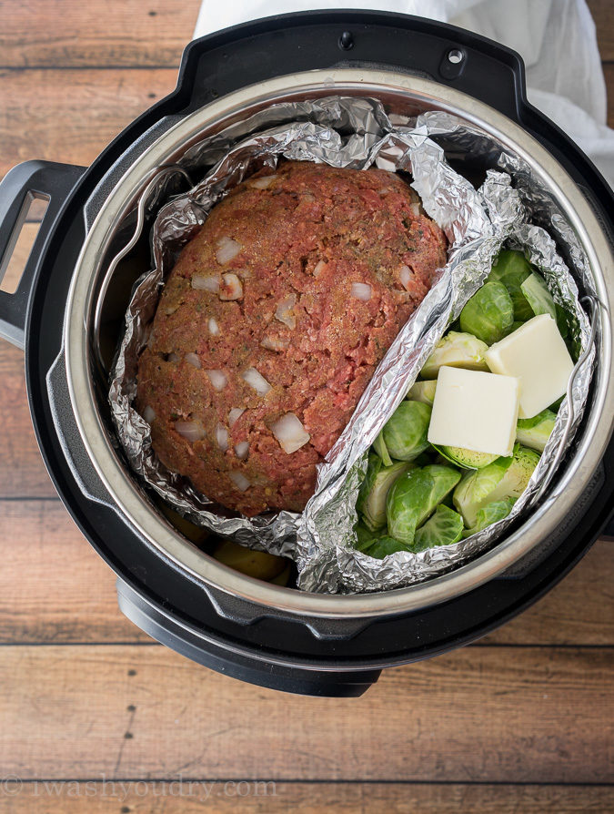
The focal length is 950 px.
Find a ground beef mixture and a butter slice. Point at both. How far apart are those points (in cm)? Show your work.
Ground beef mixture: at (281, 328), depth: about 39.9 cm
Butter slice: at (534, 363), depth: about 39.1 cm
Offset in the image plane: about 10.6 cm
Depth offset = 39.9 - 39.1 = 0.8 cm
Straight-line distance = sqrt(offset in the image plane^2 + depth offset^2) = sqrt(10.6^2 + 0.8^2) = 10.6 cm
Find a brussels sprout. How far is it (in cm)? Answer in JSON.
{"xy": [494, 483], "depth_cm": 39.3}
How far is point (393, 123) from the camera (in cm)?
40.7
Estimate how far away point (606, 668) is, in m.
0.503
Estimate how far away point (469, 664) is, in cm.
50.3
